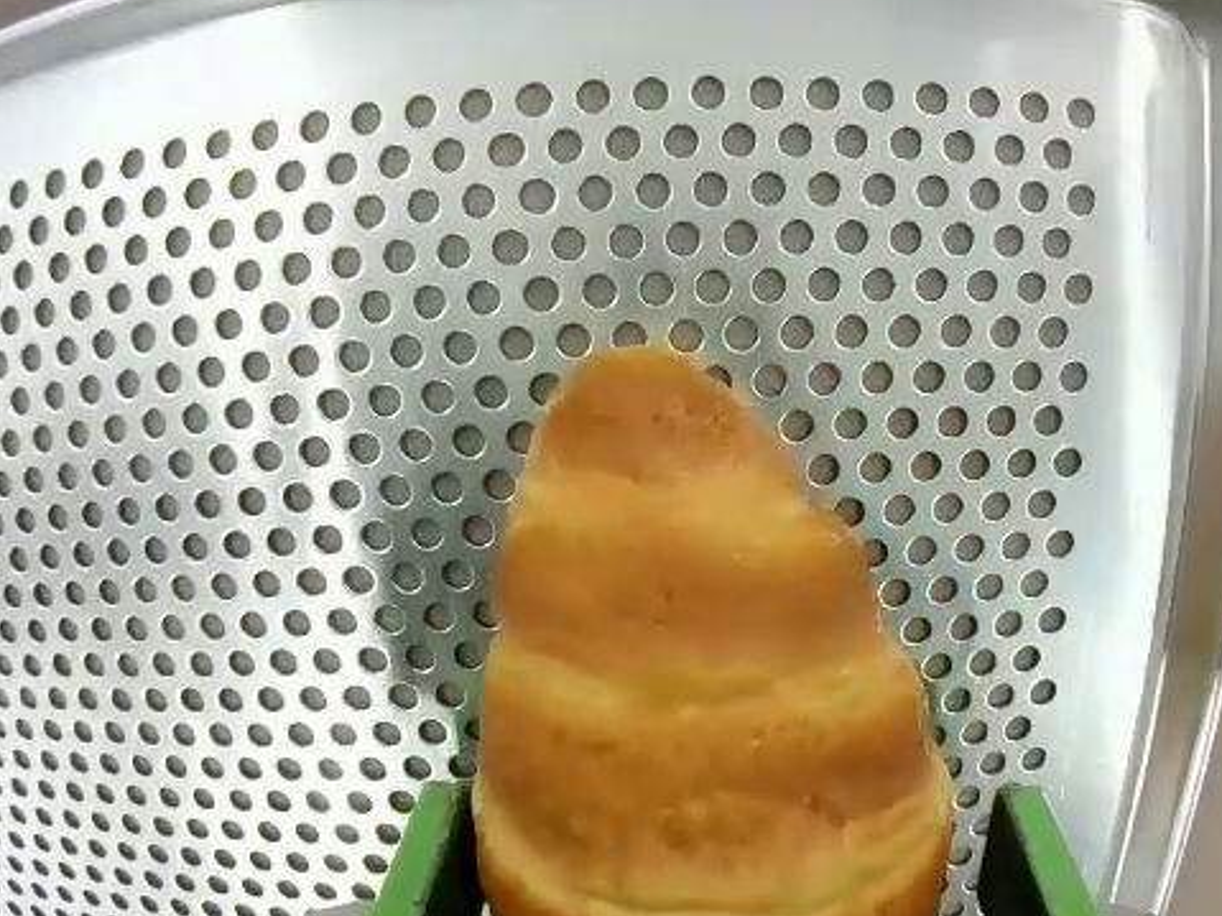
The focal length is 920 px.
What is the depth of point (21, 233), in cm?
11.3
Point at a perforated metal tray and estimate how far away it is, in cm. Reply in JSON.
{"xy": [279, 225], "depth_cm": 12.1}
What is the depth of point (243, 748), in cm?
14.6
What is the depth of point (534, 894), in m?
0.112
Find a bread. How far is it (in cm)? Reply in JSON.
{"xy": [715, 792], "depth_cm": 10.6}
